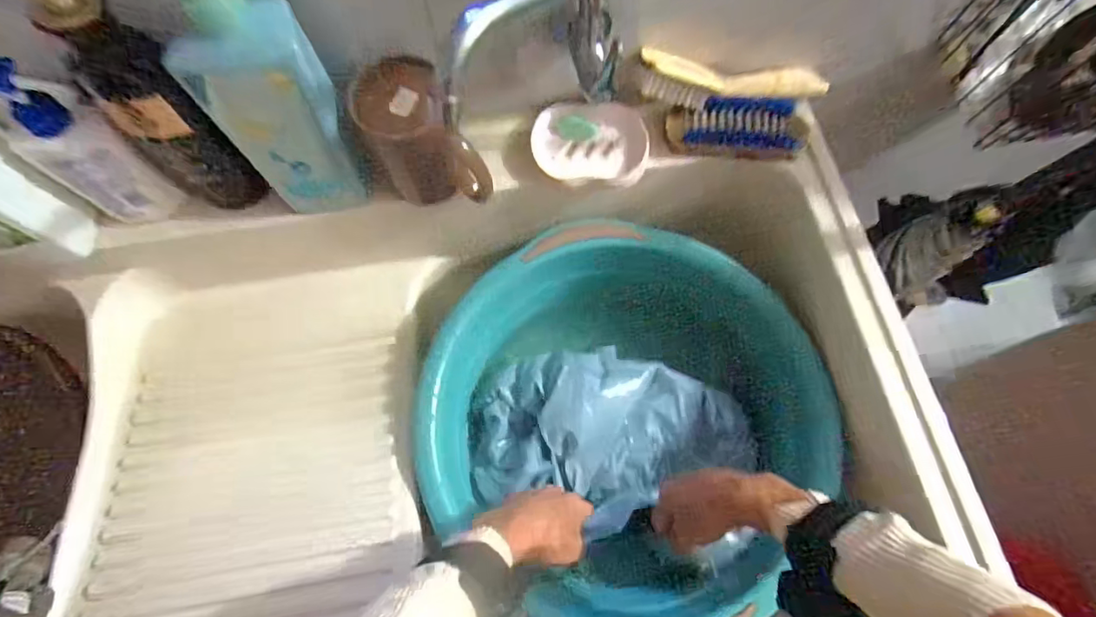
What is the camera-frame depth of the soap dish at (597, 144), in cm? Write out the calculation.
Edge pixels: (530, 144), (650, 144)
Physical size parallel to the image plane ≈ 11.7 cm
Size in pixels = 650 - 530 = 120 px
Focal length ≈ 550 px
Distance = focal length · physical size / size in pixels = 550 · 11.7 / 120 = 53.6 cm
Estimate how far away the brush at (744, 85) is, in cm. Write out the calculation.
Edge pixels: (636, 70), (825, 94)
Physical size parallel to the image plane ≈ 18.4 cm
Size in pixels = √((825 - 636)² + (94 - 70)²) = 191 px
Distance = focal length · physical size / size in pixels = 550 · 18.4 / 191 = 53.0 cm
